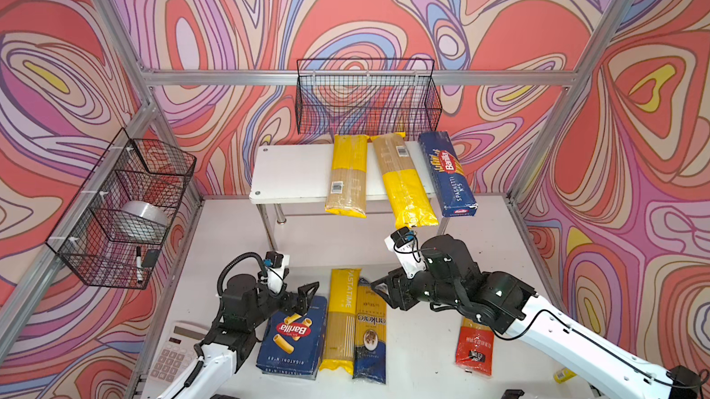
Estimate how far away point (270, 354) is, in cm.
80.2
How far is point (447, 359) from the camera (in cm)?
85.8
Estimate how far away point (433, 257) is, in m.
0.53
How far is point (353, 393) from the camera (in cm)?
80.8
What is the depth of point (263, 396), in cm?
82.6
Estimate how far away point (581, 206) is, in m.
0.94
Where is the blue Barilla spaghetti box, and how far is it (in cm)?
(457, 199), 69.0 cm
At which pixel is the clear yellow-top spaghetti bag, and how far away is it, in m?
(347, 196), 0.724 m
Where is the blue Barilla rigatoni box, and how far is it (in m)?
(291, 346), 0.812 m
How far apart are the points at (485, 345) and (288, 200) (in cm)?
62.5
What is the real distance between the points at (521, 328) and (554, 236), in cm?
73.5
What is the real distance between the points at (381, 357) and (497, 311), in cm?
44.2
